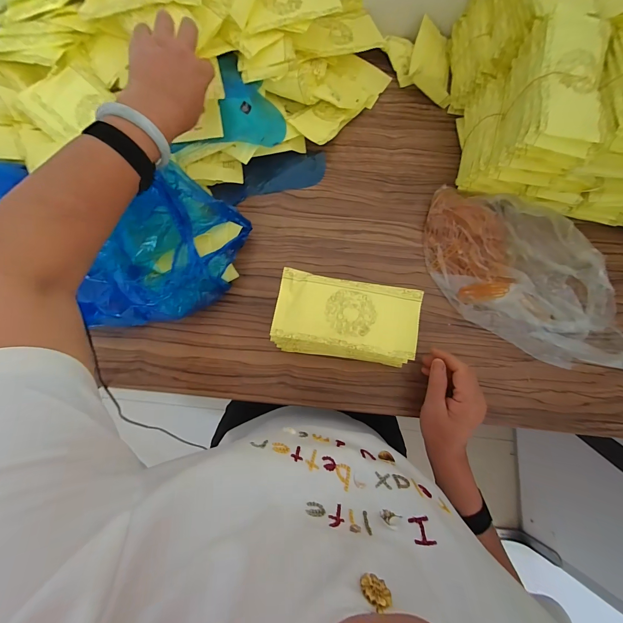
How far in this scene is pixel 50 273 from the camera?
0.242 m

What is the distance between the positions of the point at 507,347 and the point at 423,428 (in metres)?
0.182

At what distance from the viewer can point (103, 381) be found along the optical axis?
1.355 ft

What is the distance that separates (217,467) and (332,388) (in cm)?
22.6

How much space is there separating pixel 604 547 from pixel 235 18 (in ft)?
4.844

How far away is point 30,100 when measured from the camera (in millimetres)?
440

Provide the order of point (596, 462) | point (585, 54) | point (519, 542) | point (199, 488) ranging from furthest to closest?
point (519, 542)
point (596, 462)
point (585, 54)
point (199, 488)

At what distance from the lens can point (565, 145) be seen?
1.109 feet

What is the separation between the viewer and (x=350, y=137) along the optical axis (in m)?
0.523

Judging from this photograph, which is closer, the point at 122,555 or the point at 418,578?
the point at 122,555

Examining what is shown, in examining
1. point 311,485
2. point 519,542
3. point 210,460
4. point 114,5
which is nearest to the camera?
point 210,460

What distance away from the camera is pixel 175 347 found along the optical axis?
430mm

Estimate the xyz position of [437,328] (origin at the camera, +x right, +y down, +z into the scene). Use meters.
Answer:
(0.189, 0.025, 0.440)

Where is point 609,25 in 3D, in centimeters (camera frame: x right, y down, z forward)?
(37.4, -35.9, 36.3)

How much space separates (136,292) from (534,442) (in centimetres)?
127.4

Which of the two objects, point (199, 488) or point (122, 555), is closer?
point (122, 555)

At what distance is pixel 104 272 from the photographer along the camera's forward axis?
38.0cm

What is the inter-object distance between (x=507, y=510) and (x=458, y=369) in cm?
121.2

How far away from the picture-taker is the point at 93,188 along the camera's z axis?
0.265 m

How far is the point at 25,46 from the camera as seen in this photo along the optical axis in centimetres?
44.1

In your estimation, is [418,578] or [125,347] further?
[125,347]

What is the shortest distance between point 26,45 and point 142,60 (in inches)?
11.65

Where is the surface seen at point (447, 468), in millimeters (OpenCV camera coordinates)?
(168, 194, 366)
